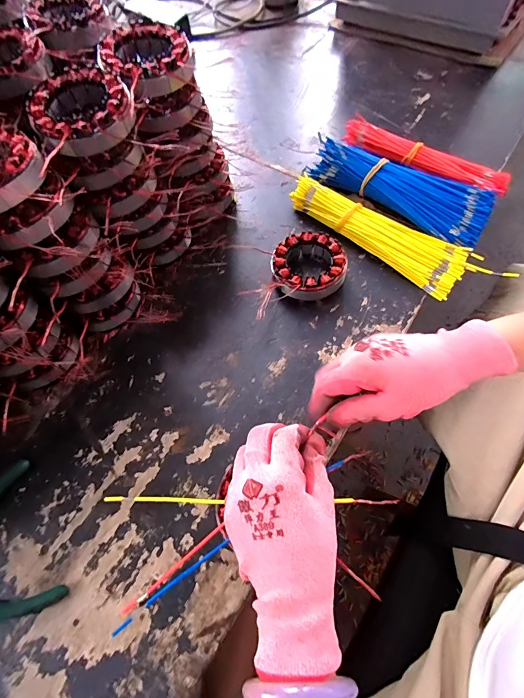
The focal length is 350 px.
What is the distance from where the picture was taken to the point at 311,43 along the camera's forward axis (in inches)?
28.10

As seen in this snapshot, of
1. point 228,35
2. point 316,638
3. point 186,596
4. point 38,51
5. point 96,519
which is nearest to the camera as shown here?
point 316,638

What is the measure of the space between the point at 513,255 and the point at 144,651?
1.343 meters

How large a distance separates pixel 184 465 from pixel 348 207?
1.199ft

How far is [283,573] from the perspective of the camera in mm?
229

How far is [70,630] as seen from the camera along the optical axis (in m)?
0.284

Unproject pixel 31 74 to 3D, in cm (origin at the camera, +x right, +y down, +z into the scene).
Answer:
(-23.1, -27.6, 35.4)

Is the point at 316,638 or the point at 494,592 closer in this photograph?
the point at 316,638

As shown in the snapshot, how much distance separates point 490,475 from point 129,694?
405mm

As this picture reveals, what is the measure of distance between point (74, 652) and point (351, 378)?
0.305m

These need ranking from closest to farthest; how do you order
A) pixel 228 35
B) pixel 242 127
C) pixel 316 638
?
pixel 316 638 → pixel 242 127 → pixel 228 35

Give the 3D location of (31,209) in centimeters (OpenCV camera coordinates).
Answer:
(-19.1, -11.6, 29.3)

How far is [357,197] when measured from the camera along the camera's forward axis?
493mm

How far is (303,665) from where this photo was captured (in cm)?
20.6

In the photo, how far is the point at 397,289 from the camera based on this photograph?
16.59 inches

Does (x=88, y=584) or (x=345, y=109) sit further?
(x=345, y=109)

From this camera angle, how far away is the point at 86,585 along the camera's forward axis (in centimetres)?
29.6

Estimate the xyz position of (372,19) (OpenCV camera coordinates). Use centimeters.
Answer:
(21.6, -64.4, 69.0)

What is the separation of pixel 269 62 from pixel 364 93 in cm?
20.9

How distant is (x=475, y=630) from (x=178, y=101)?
0.594 m

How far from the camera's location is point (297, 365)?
1.259ft

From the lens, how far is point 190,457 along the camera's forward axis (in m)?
0.343

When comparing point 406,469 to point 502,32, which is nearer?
point 502,32
